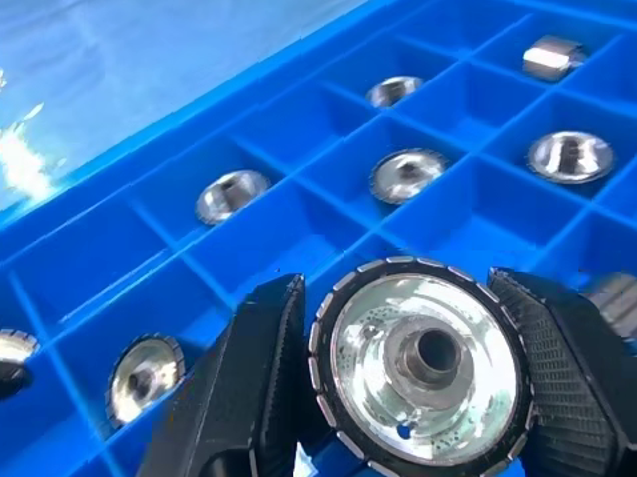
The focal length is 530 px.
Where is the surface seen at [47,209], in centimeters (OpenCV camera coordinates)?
(-10.8, -1.1, 21.2)

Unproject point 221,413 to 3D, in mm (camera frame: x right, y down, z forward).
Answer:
(-11, 20, 62)

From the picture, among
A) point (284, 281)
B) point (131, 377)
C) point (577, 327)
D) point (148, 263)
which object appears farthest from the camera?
point (148, 263)

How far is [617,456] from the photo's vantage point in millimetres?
56

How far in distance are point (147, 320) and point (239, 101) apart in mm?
110

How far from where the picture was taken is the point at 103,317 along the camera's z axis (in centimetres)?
19.2

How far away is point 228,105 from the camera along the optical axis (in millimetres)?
246

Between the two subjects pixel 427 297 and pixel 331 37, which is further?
pixel 331 37

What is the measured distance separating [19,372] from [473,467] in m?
0.129

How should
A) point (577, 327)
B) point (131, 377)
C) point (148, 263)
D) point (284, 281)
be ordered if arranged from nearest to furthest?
1. point (577, 327)
2. point (284, 281)
3. point (131, 377)
4. point (148, 263)

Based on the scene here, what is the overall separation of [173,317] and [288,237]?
59 mm

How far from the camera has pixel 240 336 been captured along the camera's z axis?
7.4cm

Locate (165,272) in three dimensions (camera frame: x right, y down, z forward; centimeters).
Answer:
(-5.7, 1.3, 20.0)

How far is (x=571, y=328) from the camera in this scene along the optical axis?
7.0 centimetres

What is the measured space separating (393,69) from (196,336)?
18.1 centimetres

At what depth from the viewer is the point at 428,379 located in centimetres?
7.4

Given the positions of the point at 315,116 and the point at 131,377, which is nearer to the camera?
the point at 131,377

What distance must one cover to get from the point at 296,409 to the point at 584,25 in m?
0.257

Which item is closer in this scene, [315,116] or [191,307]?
[191,307]

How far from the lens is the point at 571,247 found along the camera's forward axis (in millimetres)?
184

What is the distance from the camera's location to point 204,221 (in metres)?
0.239

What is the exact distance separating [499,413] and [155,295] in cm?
15.3

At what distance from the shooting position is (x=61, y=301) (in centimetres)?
22.7
